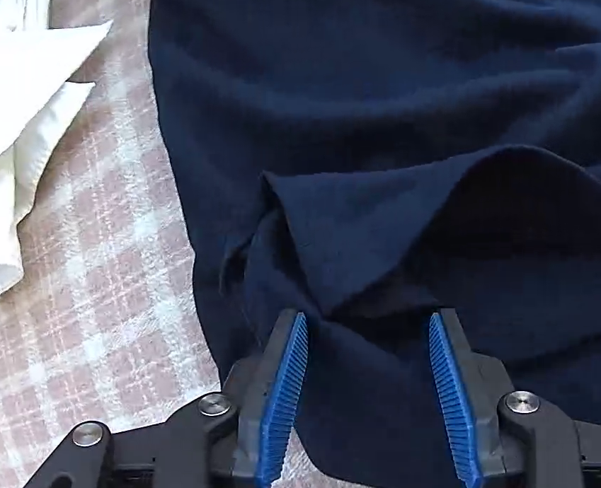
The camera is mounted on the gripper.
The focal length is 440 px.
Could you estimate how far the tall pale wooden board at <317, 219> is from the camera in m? Tall pale wooden board not visible
